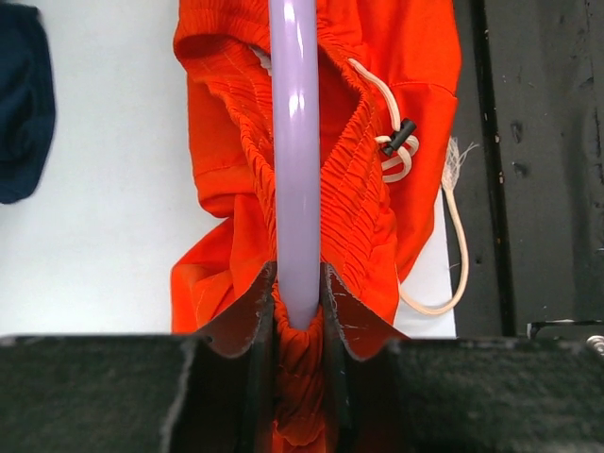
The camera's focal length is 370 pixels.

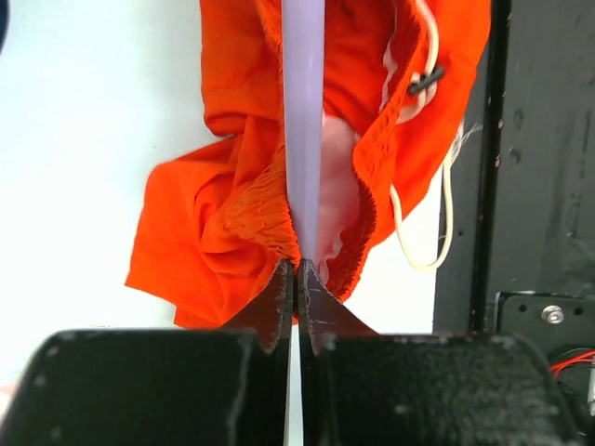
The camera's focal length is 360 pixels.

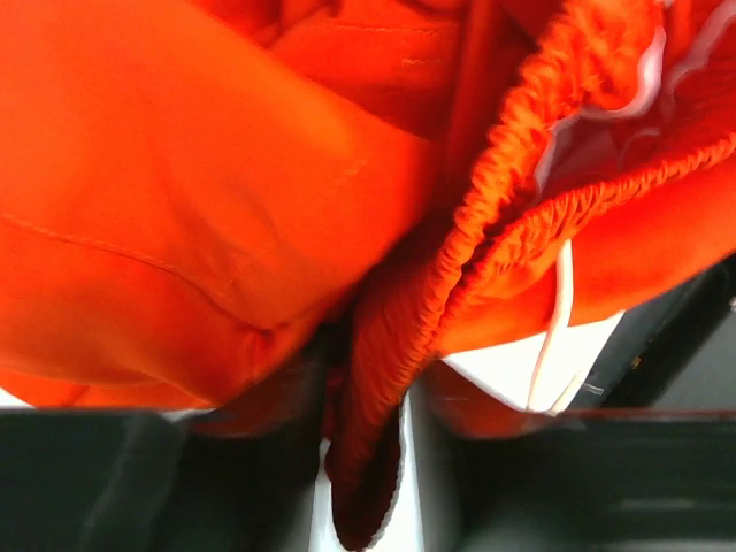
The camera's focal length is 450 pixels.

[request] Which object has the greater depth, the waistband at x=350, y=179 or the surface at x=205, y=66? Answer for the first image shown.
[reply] The surface at x=205, y=66, I'd say.
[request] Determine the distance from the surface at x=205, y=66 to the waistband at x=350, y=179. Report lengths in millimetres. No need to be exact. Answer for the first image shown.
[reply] ~150 mm
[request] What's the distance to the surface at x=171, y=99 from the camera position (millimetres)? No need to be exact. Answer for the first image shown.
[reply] Approximately 356 mm.
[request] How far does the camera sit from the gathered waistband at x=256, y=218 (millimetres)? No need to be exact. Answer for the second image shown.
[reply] Close to 157 mm.
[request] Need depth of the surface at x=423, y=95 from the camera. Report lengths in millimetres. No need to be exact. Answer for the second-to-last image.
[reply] I'd say 242 mm.
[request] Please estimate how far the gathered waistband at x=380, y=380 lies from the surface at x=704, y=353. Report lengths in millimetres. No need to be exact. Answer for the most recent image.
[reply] That's roughly 167 mm.
